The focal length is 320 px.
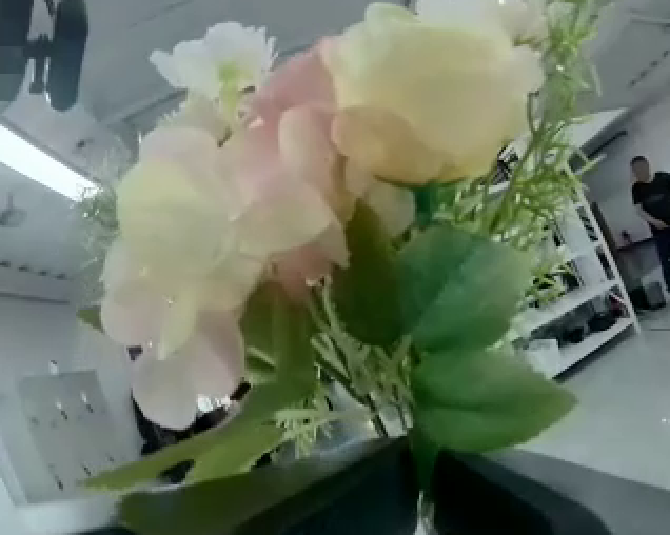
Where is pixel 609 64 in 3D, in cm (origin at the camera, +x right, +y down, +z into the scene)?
(297.7, -251.2, 244.1)

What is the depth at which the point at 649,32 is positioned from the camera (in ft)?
6.170

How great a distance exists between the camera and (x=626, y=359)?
1780 millimetres

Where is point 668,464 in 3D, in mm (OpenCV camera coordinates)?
(1430, 912, 751)

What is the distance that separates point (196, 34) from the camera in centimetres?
150.6

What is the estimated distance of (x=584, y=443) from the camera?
51.08 inches

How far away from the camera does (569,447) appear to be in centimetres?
135.8

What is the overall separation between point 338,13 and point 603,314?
334.9 cm

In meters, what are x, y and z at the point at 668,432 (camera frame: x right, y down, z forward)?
(1.621, 0.857, 0.897)

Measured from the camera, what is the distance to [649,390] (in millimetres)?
1281

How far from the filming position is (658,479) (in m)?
0.732

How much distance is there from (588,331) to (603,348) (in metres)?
0.221

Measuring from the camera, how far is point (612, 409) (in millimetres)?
1398

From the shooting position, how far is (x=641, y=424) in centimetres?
109.5
